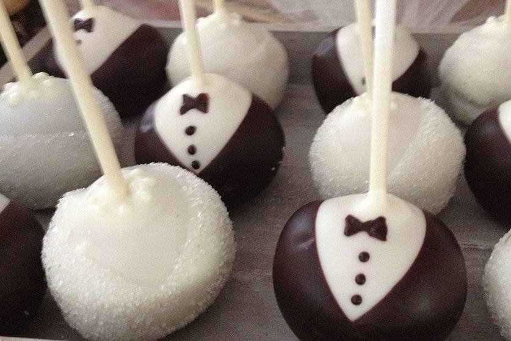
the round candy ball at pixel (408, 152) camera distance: 22 cm
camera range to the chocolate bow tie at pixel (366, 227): 19 cm
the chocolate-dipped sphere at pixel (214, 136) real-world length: 4 cm
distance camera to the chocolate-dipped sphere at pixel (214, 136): 23 cm
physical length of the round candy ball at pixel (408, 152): 4 cm
